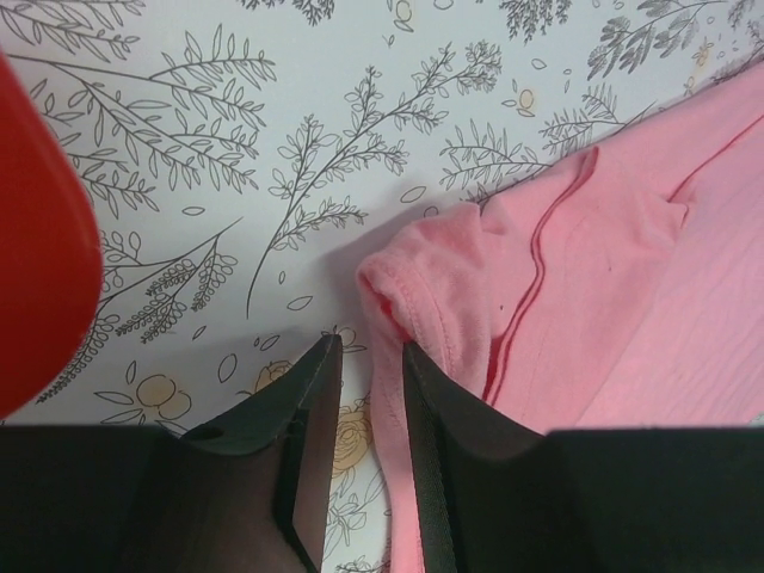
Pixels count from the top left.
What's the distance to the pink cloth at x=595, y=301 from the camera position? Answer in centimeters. That's 21.3 centimeters.
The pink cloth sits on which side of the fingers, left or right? I'd say right.
